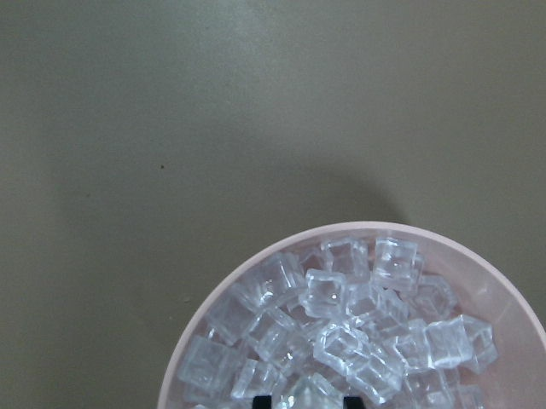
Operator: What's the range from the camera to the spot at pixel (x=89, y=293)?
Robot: About 27.4 centimeters
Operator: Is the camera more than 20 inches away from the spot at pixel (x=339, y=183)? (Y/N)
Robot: N
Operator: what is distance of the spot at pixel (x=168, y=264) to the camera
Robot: About 27.7 centimeters
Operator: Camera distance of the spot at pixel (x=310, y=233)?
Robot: About 18.6 centimeters
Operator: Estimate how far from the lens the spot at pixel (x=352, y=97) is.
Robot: About 28.8 centimeters
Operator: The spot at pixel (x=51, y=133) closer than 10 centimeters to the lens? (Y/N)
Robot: N
